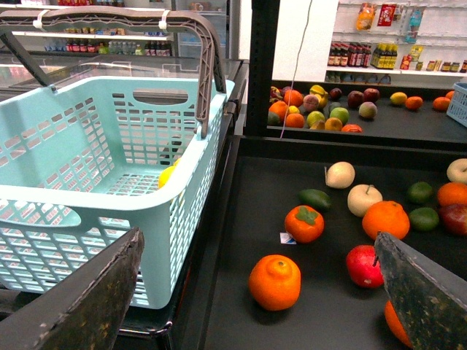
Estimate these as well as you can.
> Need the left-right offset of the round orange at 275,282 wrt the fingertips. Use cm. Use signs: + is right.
+6.2
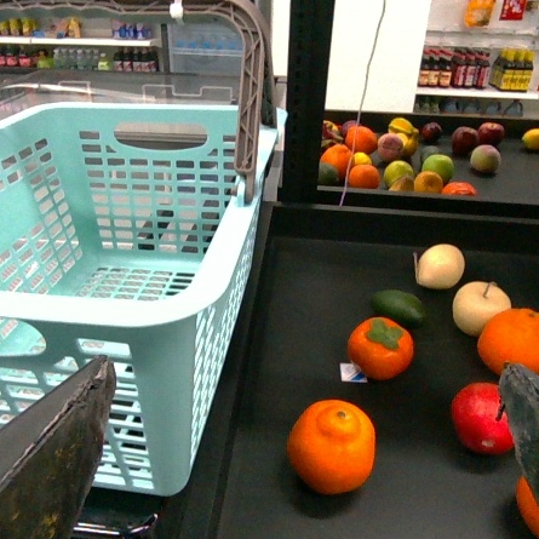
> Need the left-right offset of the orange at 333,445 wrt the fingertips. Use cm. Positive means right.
+6.1
